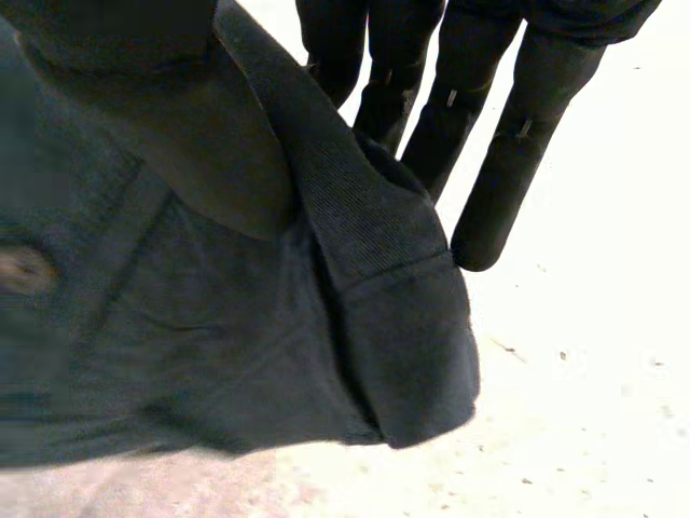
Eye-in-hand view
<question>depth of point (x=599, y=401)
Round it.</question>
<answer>19 in</answer>
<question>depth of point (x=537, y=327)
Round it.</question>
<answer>20 in</answer>
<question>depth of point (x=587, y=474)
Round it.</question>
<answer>18 in</answer>
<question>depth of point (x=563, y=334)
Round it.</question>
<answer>20 in</answer>
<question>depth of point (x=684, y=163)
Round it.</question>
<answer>21 in</answer>
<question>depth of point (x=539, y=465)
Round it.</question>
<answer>19 in</answer>
